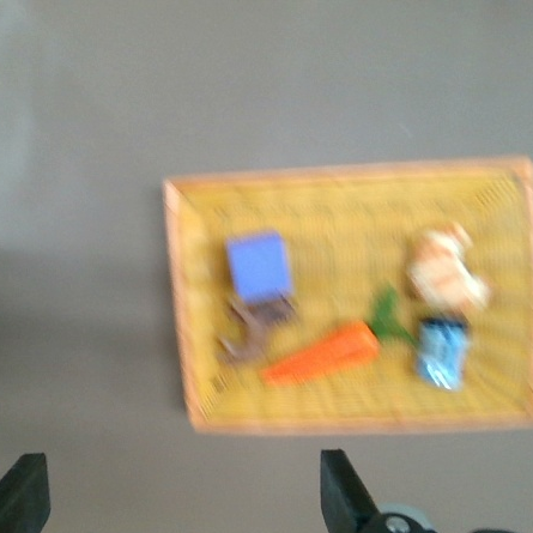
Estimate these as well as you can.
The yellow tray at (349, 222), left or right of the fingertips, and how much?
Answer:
Right by 7 inches
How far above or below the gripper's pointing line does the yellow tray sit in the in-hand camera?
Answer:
Up by 4 inches
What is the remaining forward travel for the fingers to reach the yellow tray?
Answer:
Approximately 15 inches
